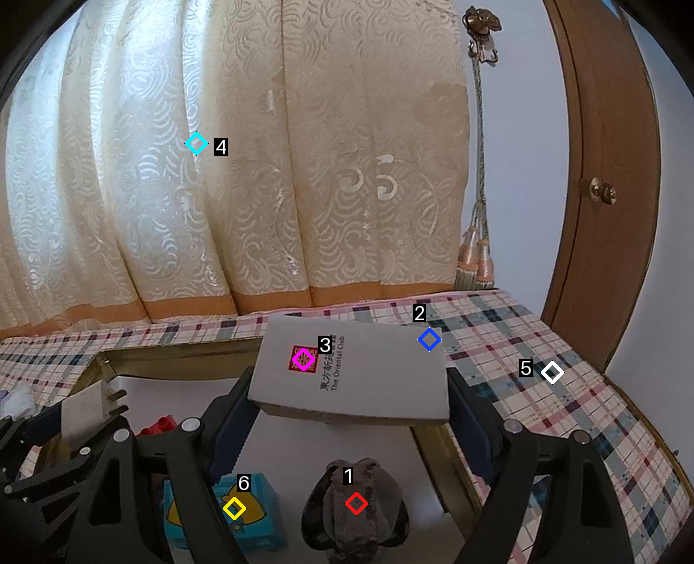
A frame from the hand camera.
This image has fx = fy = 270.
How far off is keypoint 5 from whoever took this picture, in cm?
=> 21.2 centimetres
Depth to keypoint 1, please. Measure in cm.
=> 8.9 centimetres
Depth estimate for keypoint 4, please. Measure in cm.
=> 22.0 centimetres
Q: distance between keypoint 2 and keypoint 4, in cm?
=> 29.7 centimetres
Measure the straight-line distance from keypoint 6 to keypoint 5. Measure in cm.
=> 29.7 centimetres
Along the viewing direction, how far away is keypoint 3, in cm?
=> 10.1 centimetres
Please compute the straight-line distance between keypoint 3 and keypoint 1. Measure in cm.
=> 6.8 centimetres
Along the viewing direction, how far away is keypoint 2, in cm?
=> 10.6 centimetres
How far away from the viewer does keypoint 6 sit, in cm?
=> 9.5 centimetres
